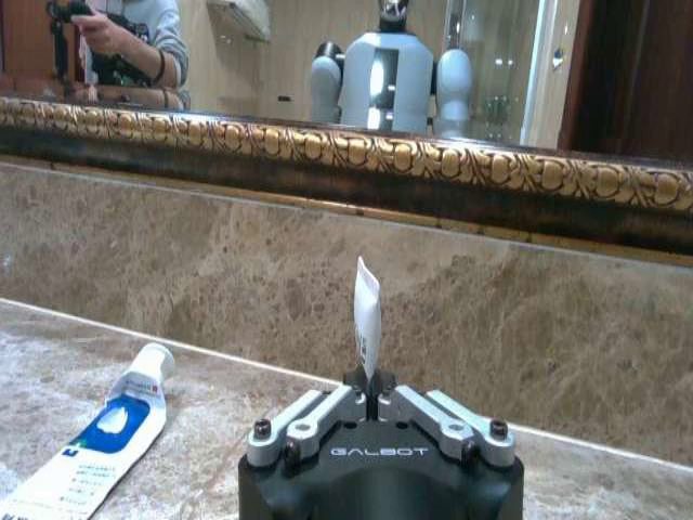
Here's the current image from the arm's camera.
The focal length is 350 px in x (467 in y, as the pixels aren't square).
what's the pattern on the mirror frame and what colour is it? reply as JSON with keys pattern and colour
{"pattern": "repeating carved ornament", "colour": "gold"}
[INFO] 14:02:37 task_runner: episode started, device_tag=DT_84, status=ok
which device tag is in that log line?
DT_84
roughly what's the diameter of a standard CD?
About 12 cm
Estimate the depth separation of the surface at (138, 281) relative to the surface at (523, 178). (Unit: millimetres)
My estimate is 96 mm.
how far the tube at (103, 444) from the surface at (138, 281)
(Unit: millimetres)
About 180 mm apart.
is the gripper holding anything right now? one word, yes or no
Yes
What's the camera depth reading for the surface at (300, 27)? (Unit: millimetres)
It's 2673 mm away.
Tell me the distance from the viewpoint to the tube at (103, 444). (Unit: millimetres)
Maybe 228 mm.
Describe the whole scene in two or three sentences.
A black and silver gripper is over a marble-look counter, with a white and blue tube lying to the left. Behind it is a brown stone backsplash and a mirror in an ornate frame. The mirror reflects a light-coloured humanoid robot and part of a person in a grey top.
